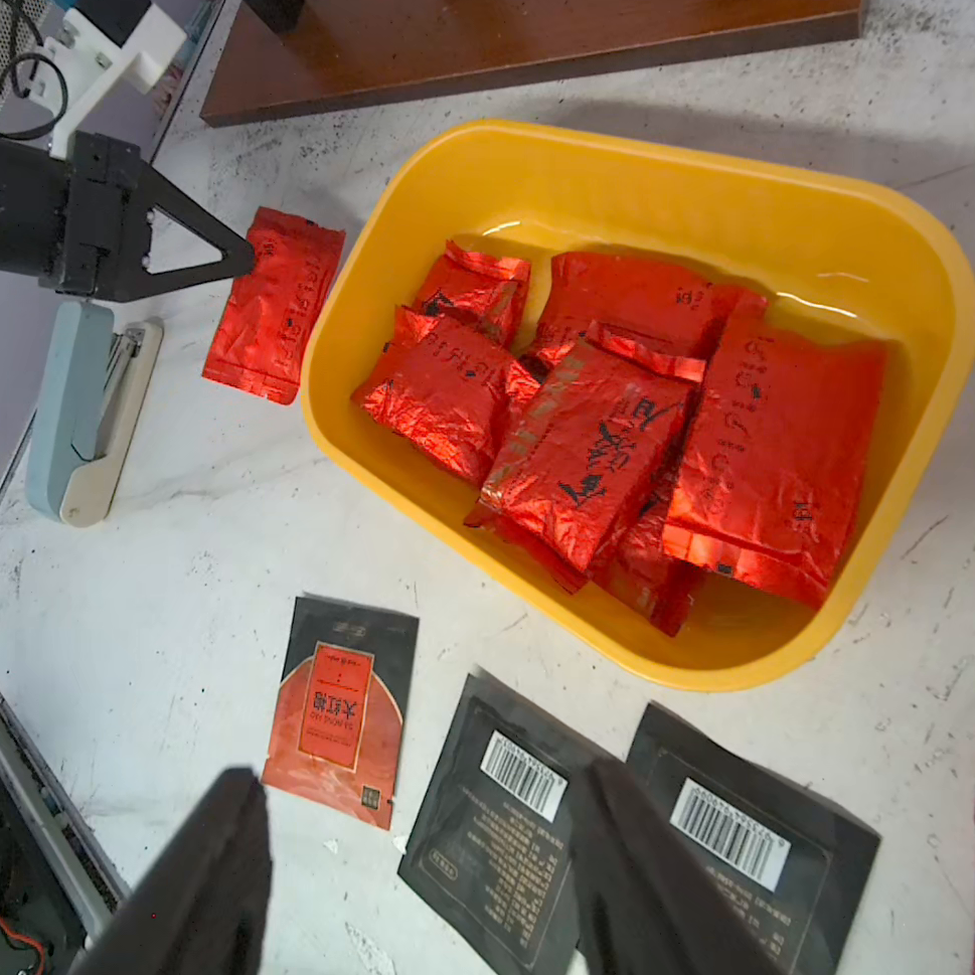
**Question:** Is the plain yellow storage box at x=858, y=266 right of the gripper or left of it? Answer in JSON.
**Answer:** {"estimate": "right"}

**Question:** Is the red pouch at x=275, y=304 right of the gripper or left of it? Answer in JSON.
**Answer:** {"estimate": "left"}

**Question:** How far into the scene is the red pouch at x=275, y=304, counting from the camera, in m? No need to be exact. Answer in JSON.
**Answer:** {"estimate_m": 0.39}

